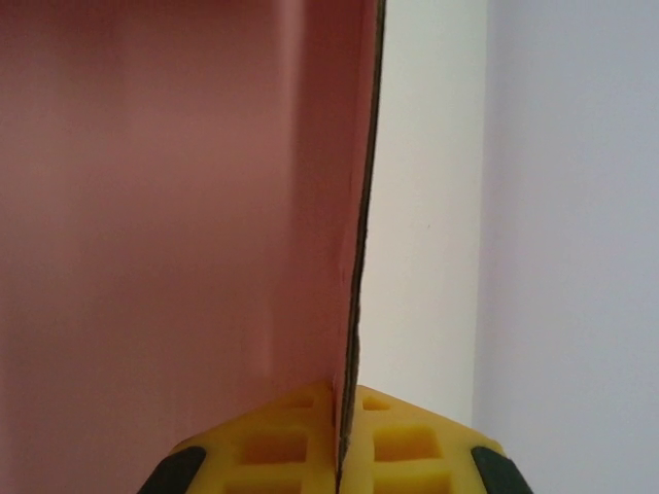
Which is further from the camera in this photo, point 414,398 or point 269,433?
point 414,398

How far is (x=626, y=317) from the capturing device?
458 mm

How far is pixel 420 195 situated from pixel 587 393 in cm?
37.5

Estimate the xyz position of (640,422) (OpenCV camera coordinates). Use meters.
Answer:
(0.363, 0.207, 0.467)

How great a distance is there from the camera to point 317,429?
7.0 cm

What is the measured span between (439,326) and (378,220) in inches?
6.75

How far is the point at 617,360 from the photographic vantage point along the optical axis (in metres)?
0.471

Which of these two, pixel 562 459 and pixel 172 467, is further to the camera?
pixel 562 459

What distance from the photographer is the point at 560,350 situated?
506 millimetres

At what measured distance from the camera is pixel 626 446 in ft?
1.575

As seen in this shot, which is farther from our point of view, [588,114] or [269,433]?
[588,114]

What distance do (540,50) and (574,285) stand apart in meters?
0.280

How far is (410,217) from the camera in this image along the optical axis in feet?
1.026

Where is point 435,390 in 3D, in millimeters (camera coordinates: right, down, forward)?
(103, 144, 399)

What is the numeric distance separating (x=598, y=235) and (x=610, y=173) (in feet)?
0.231

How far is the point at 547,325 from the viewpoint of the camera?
20.11 inches

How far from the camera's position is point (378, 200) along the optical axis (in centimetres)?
26.8

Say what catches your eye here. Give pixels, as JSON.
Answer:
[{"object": "upright panel", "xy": [175, 206]}]
